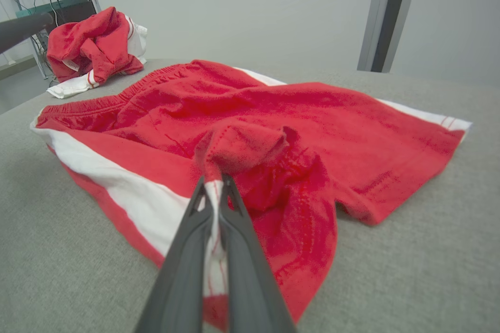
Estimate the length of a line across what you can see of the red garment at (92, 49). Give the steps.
Physical size ≈ 14.9 cm
Edge pixels: (50, 64), (128, 38)
Size in the image = √((128 − 50)² + (64 − 38)²) = 82 px
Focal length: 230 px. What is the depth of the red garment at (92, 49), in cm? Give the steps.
Distance from the camera = focal length × physical size / size in the image = 230 × 14.9 / 82 = 41.8 cm
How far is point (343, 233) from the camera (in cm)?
14.3
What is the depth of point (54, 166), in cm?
25.9
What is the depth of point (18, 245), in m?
0.19
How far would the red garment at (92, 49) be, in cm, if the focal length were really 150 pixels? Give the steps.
Distance from the camera = focal length × physical size / size in the image = 150 × 14.9 / 82 = 27.3 cm
